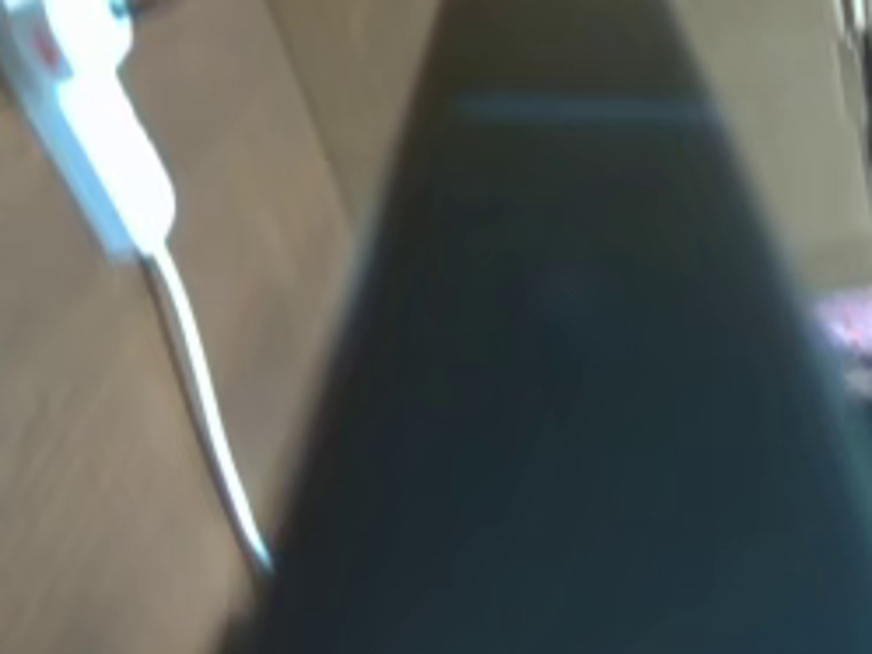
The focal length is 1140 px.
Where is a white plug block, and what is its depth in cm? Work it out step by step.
Position in the image: (50, 15)
Edges: (12, 84), (128, 19)
Apparent span = √((128 - 12)² + (84 - 19)²) = 133 px
True span ≈ 6.7 cm
Depth = focal length × true span / apparent span = 1140 × 6.7 / 133 = 57.4 cm
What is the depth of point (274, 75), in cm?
89.8
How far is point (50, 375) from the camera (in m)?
0.573
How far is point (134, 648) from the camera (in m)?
0.601
